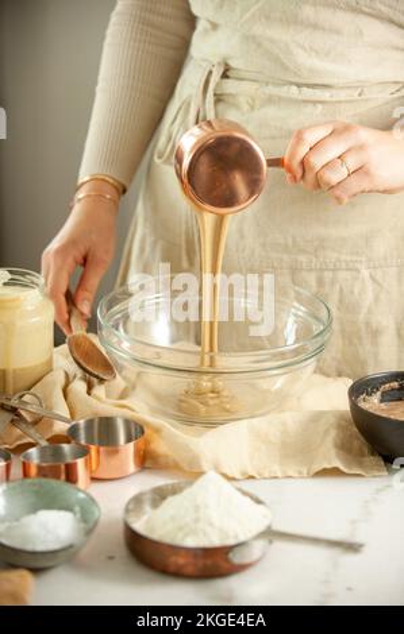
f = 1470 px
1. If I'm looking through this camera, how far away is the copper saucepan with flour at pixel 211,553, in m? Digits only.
1.261
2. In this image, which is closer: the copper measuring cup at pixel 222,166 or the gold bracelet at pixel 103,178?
copper measuring cup
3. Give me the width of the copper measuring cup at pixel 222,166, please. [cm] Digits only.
9.6
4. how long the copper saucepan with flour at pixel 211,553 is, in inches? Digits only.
8.0
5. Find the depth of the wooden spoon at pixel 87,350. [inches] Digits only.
65.2
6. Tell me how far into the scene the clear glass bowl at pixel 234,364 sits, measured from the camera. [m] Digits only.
1.532
